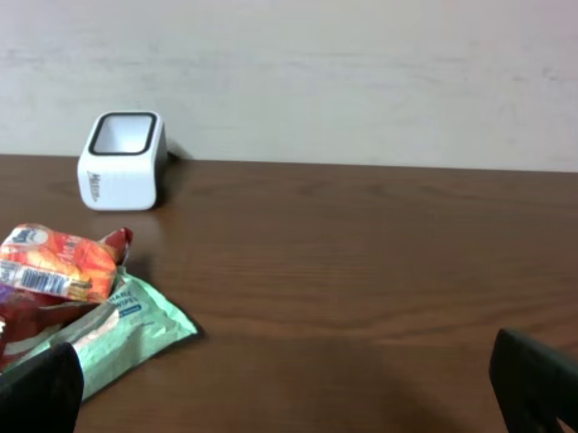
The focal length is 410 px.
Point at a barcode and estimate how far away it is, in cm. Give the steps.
Position in the image: (45, 282)
Endpoints: (22, 277), (63, 286)
Span in the image = sqrt((63 - 22)^2 + (286 - 277)^2) = 42 px
Physical span: about 2.6 cm
Distance = focal length * physical span / span in the image = 410 * 2.6 / 42 = 25.4 cm
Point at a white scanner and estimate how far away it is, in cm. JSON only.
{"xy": [124, 156], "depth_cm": 45.4}
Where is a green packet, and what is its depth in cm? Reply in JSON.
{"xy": [135, 325], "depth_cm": 27.5}
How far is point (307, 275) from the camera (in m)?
0.38
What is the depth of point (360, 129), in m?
0.58
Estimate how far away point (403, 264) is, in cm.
39.5
